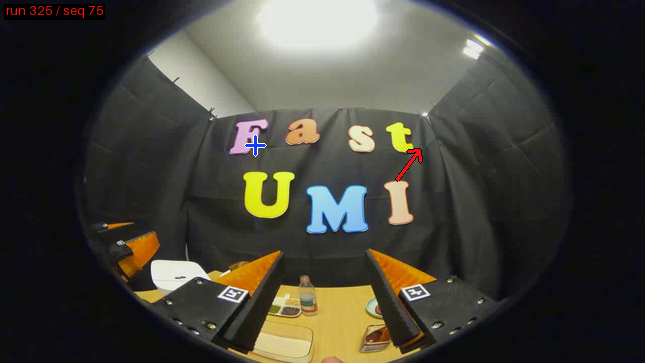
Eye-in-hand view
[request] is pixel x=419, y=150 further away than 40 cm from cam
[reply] yes
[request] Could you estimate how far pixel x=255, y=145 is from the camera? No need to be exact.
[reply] 102 cm
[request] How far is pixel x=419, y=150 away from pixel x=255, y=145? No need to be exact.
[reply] 116 cm
